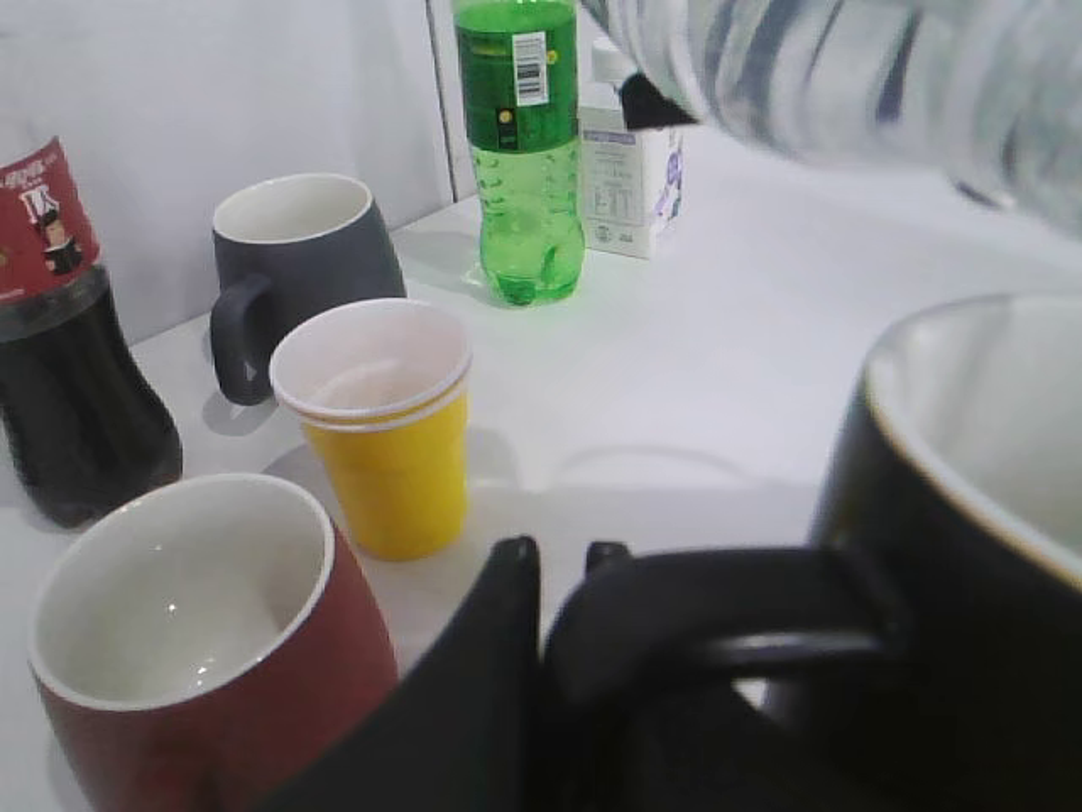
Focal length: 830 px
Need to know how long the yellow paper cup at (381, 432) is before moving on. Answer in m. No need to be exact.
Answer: 0.10 meters.
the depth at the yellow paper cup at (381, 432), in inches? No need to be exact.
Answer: 11 inches.
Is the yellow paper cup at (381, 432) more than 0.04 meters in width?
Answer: Yes.
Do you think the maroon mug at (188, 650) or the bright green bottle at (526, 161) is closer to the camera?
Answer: The maroon mug.
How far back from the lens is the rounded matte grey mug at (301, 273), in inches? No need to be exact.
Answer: 15 inches.
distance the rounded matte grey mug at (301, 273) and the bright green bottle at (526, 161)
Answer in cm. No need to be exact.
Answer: 13 centimeters.
